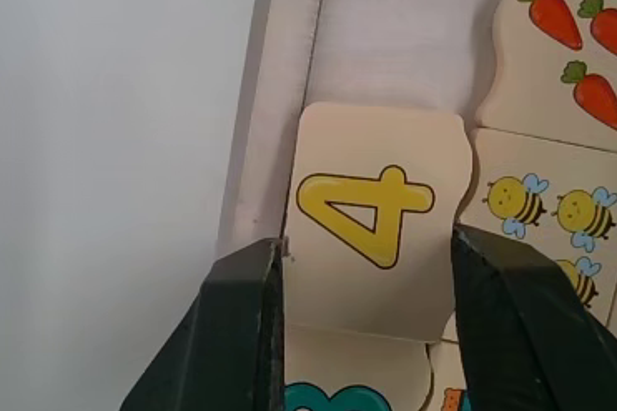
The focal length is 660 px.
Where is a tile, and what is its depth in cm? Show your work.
Location: (380, 185)
Edge pixels: (362, 331), (389, 108)
Span in the image = √((389 − 362)² + (331 − 108)²) = 225 px
Real span ≈ 3.6 cm
Distance from the camera = focal length × real span / span in the image = 660 × 3.6 / 225 = 10.6 cm
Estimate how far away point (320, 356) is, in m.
0.112
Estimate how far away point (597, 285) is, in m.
0.108
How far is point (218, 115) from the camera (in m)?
0.113
